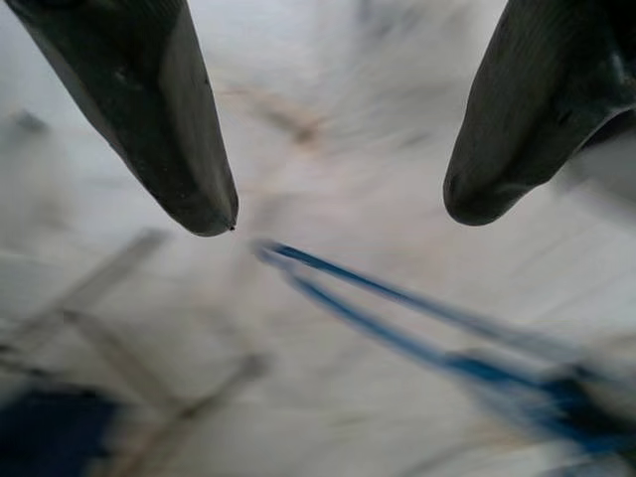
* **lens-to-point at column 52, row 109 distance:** 79.0 cm
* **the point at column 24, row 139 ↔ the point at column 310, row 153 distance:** 59.5 cm
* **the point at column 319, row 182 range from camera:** 80.6 cm
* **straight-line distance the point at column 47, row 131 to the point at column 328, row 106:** 57.8 cm
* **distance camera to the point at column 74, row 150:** 81.4 cm
